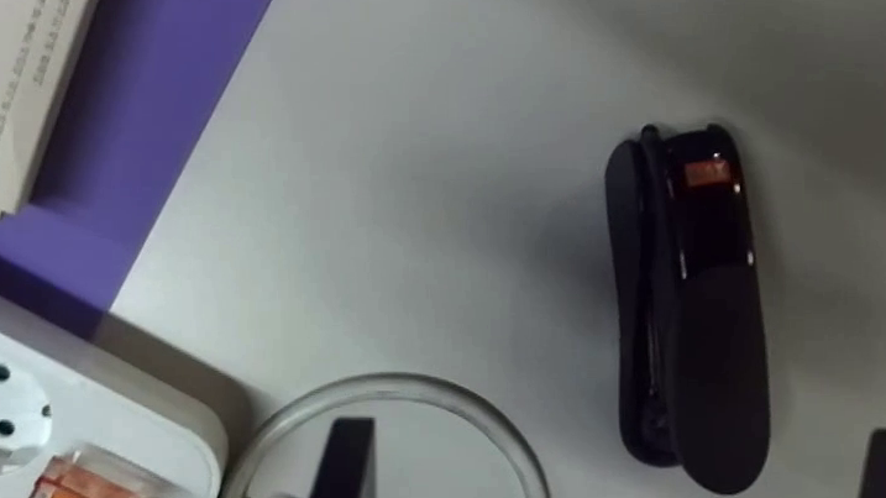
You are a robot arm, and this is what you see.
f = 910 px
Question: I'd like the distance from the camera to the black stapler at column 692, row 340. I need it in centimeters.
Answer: The camera is 30.4 cm from the black stapler at column 692, row 340.

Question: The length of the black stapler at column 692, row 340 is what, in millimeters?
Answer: I'd put the black stapler at column 692, row 340 at 120 mm.

